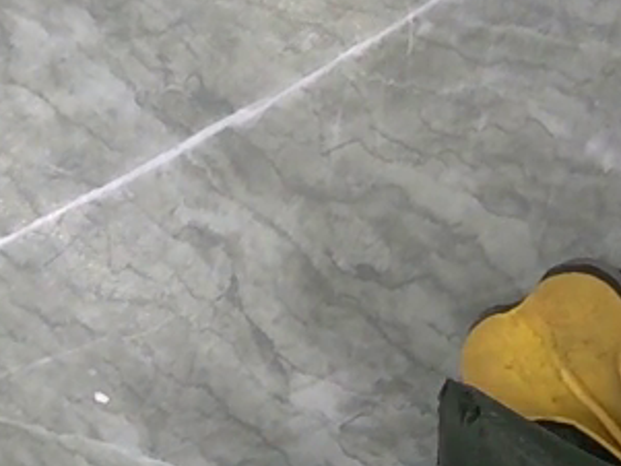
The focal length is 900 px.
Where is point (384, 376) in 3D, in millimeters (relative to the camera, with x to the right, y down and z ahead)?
(17, 34, 213)

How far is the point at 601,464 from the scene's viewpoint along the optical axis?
10.9 centimetres

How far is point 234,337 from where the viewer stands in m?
0.220

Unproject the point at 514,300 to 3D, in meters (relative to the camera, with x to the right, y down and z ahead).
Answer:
(0.044, 0.015, 0.205)

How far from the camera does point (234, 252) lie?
0.219 m

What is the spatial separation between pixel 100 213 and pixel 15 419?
0.208 feet

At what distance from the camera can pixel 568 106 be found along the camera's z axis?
0.199 meters

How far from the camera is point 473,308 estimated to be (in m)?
0.207

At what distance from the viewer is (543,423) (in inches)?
7.34

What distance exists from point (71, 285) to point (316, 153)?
0.073 m

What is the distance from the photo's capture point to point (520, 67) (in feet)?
0.659

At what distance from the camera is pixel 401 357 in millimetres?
212

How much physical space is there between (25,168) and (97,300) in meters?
0.040

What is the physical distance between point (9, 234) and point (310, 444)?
0.316 ft

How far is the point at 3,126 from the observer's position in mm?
230

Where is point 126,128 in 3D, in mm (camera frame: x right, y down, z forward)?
(-46, -26, 222)

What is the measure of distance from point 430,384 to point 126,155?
92 millimetres

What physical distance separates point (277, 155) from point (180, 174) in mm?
25
